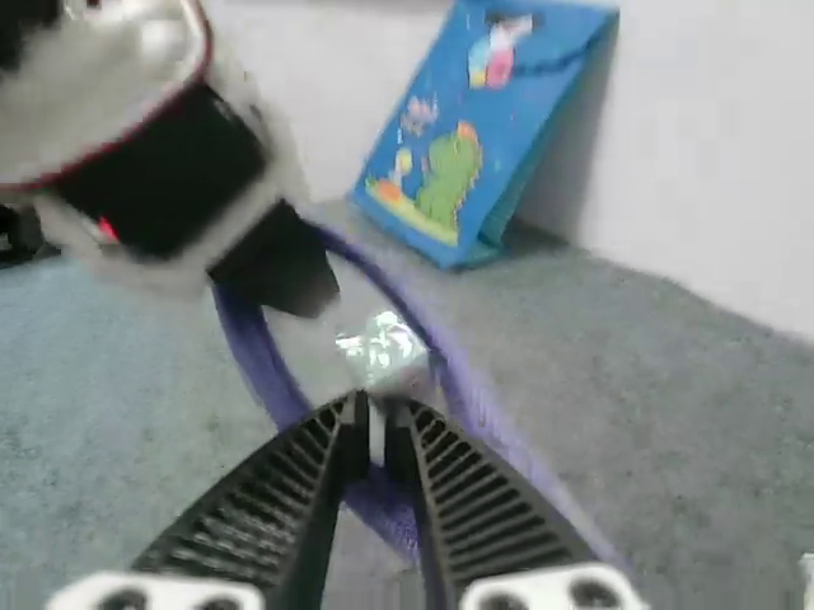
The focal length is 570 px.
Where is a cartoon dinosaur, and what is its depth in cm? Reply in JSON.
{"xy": [455, 158], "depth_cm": 54.3}
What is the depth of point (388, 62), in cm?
75.7
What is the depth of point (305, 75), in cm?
93.0
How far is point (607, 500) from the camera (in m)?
0.308
